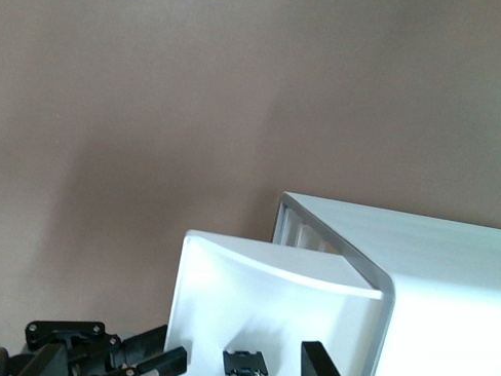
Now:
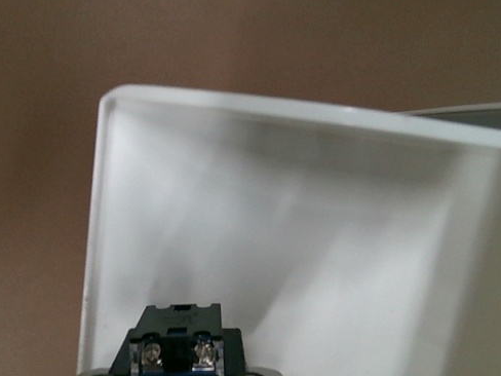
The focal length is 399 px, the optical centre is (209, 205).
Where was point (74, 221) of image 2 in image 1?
[114, 257]
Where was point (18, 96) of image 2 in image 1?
[78, 167]
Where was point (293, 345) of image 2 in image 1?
hidden
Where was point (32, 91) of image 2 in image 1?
[88, 164]
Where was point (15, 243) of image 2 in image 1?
[71, 271]
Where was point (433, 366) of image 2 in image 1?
out of view
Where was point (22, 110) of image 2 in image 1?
[80, 177]
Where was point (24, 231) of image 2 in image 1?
[77, 263]
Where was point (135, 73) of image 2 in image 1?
[163, 152]
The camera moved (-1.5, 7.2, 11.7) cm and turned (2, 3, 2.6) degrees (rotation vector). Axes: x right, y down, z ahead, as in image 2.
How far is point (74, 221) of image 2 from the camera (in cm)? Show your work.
Match in image 1: (114, 257)
Lens distortion: small
Without the rotation = (114, 257) rotated by (-2, -3, -2.6) degrees = (94, 277)
Parallax in y = 277 - 221 = 56 px
Pixels from centre = 277 - 205 = 72 px
Depth = (focal length * move down - pixels from centre * move ahead) / parallax = (399 * 7.2 - 72 * 11.7) / 56 = (2872.8 - 842.4) / 56 = 2030.4 / 56 = 36.3 cm
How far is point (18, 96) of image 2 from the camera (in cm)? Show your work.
Match in image 1: (78, 167)
Lens distortion: small
Without the rotation = (78, 167) rotated by (-2, -3, -2.6) degrees = (53, 187)
Parallax in y = 187 - 96 = 91 px
Pixels from centre = 187 - 205 = -18 px
Depth = (focal length * move down - pixels from centre * move ahead) / parallax = (399 * 7.2 - (-18) * 11.7) / 91 = (2872.8 - (-210.6)) / 91 = 3083.4 / 91 = 33.9 cm
